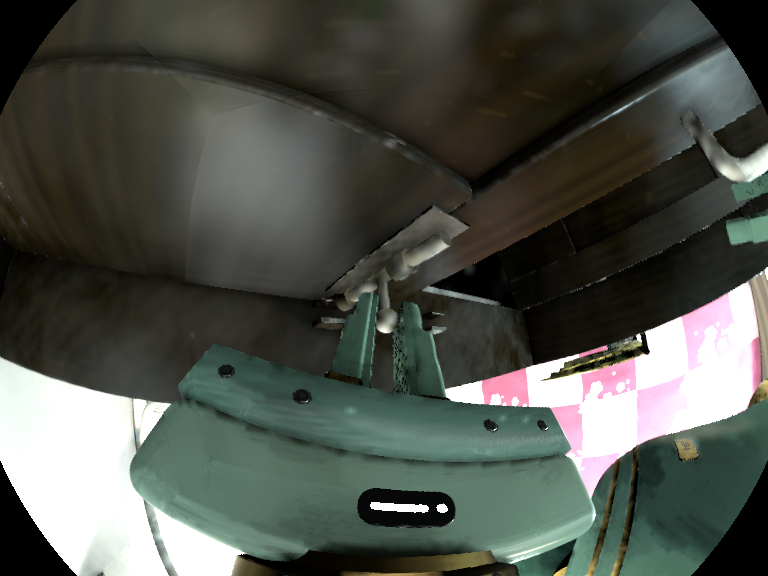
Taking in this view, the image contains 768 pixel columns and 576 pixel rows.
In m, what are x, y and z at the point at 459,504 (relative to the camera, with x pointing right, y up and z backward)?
(0.015, -0.043, -0.036)

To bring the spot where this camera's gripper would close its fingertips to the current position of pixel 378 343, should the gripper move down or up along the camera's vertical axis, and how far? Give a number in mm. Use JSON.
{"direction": "down", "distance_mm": 37}

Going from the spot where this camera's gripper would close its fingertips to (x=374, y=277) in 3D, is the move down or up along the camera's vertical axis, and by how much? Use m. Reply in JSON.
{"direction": "up", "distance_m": 0.020}

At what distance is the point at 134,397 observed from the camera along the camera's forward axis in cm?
9.6

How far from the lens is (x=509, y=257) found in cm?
45.5

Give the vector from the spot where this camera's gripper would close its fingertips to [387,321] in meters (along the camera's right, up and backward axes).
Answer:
(0.000, -0.004, 0.018)

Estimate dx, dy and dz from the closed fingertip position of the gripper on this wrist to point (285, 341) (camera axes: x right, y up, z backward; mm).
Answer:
(-76, -27, -28)

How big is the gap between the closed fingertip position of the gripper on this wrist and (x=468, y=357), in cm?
20.4

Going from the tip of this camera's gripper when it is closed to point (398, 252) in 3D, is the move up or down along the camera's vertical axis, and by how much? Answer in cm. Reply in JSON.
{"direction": "up", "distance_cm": 3.3}

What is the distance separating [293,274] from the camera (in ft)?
0.50

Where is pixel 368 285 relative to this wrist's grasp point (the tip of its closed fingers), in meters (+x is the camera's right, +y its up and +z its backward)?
(-0.011, 0.016, -0.002)

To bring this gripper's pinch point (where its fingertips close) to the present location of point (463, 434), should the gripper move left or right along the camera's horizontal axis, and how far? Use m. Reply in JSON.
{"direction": "right", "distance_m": 0.019}

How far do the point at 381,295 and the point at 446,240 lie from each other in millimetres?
50

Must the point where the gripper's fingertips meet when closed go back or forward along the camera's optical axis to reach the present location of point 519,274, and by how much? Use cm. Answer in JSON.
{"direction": "forward", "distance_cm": 28.9}

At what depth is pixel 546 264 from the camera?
0.40m

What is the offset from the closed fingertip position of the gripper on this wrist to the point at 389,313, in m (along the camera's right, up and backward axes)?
(0.002, 0.000, 0.017)

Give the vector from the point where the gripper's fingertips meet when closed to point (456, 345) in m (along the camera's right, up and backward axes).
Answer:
(0.088, -0.057, -0.148)

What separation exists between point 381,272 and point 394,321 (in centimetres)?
2.9

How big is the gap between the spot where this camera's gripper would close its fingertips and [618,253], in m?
0.41
